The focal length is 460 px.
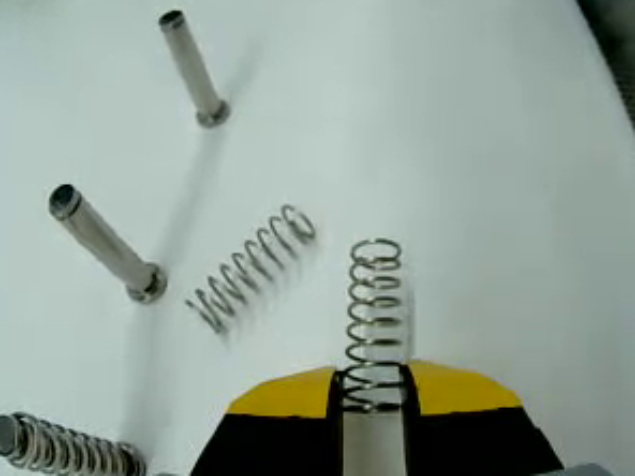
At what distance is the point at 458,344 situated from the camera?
140 millimetres

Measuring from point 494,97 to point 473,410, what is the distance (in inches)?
5.98

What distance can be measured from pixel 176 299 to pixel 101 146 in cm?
10.7

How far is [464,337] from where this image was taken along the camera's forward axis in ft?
0.46

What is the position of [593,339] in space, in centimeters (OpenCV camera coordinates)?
(9.0, 3.8, 12.9)

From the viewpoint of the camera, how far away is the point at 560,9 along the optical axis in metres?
0.21

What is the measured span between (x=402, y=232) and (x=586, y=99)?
0.370ft

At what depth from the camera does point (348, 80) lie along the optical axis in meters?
0.21

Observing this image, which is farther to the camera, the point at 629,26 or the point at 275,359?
the point at 629,26

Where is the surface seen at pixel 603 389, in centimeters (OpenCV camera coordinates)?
(9.0, 5.4, 12.0)

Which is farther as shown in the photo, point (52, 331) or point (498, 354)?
point (52, 331)

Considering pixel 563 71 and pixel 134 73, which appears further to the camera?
pixel 134 73

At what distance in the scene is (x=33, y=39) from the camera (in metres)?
0.32

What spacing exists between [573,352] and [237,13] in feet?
0.87

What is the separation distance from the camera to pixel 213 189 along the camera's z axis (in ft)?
0.63

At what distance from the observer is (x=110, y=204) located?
19.8cm

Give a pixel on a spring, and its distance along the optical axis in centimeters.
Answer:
(376, 307), 15.2 centimeters

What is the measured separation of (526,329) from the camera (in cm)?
13.7
